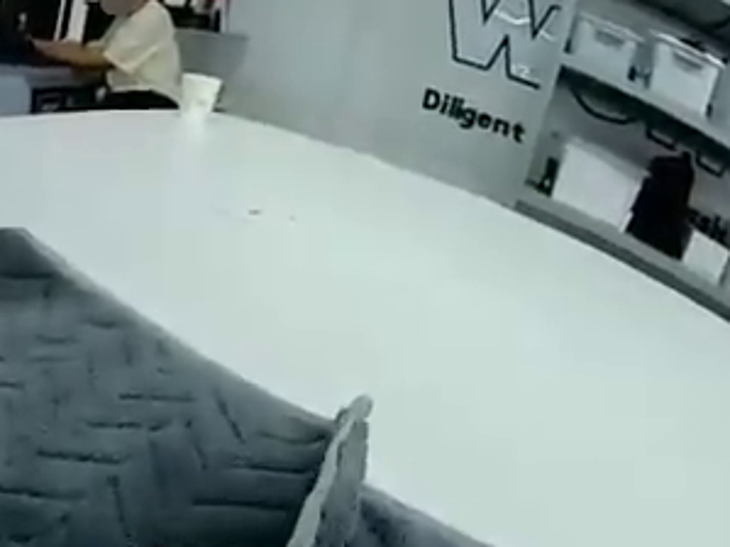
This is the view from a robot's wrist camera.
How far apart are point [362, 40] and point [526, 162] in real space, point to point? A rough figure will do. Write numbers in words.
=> one thousand one hundred millimetres
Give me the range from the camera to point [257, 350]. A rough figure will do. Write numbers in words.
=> two hundred twenty-three millimetres
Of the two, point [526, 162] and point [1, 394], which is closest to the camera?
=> point [1, 394]
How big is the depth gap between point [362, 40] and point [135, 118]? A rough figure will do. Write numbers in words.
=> one thousand seven hundred eleven millimetres
